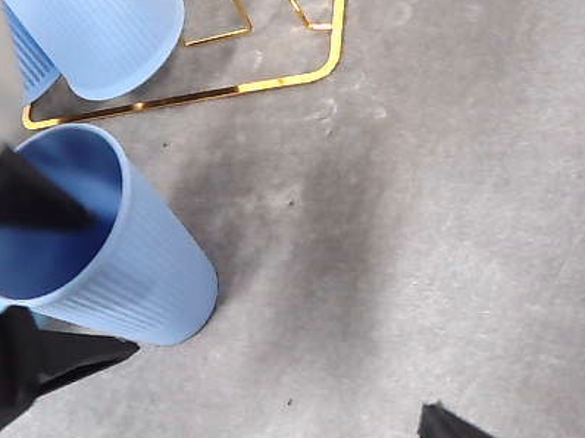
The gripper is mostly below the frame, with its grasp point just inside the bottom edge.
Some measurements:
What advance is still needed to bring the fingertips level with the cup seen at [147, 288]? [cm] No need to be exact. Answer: Roughly 15 centimetres
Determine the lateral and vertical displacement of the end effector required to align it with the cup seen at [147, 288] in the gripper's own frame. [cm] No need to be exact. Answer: Left 2 centimetres / down 4 centimetres
